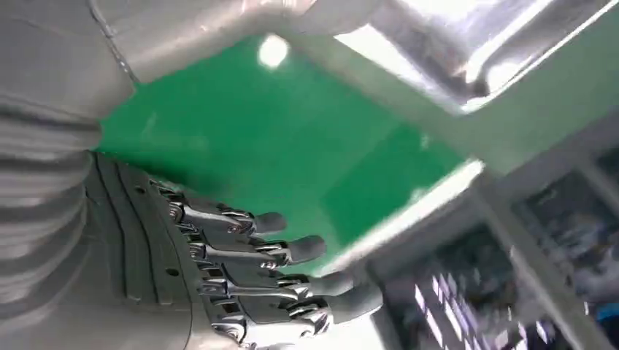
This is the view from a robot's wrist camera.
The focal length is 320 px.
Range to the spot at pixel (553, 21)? 0.5 ft
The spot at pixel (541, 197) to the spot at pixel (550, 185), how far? 0.3 ft
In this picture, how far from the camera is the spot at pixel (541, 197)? 6.9 ft
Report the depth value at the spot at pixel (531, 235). 6.9 ft
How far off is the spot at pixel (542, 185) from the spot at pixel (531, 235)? 1.1 ft
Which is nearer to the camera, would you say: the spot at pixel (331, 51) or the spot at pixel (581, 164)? the spot at pixel (331, 51)
